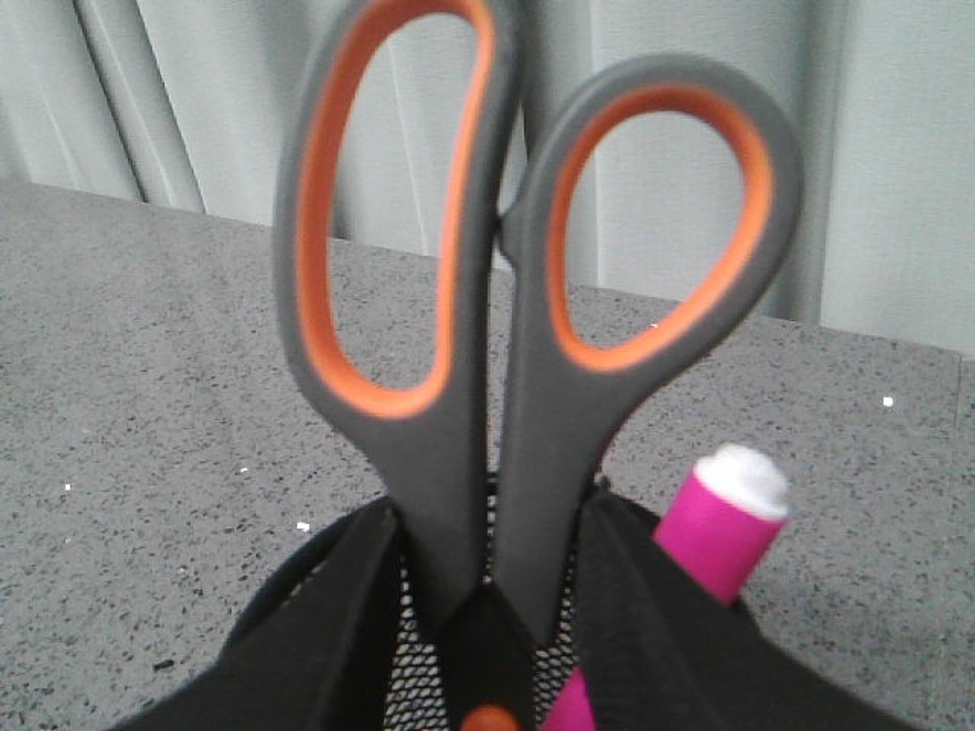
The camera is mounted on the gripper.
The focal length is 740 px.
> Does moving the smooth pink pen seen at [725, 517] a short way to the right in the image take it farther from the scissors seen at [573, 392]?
yes
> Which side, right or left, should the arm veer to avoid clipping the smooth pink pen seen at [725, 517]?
left
